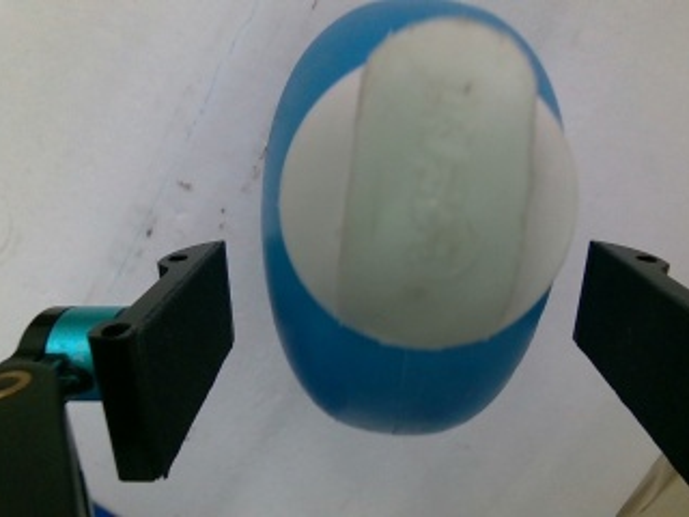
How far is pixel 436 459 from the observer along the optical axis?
0.829 feet

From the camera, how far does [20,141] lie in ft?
0.83

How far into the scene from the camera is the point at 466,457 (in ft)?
0.82

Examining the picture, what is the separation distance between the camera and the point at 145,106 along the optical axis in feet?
0.80

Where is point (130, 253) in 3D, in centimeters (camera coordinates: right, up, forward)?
(-11.4, 0.3, 25.5)

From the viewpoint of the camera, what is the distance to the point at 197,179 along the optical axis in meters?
0.25

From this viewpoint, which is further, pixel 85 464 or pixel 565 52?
pixel 85 464

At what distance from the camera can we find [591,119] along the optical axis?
0.22m

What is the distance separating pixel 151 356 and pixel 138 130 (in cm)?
20.4

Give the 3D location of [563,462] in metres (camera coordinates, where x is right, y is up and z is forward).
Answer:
(0.118, -0.110, 0.246)

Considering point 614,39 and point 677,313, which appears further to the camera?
point 614,39

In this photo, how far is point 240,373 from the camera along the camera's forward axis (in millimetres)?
257

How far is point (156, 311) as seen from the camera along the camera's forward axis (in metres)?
0.08

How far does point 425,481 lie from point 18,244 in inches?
10.12

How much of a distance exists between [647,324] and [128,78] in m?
0.25

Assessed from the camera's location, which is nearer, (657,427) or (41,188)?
(657,427)

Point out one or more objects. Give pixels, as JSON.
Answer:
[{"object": "bottle", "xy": [392, 399]}, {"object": "white cap", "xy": [442, 205]}]

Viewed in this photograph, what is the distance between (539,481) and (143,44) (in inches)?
12.22
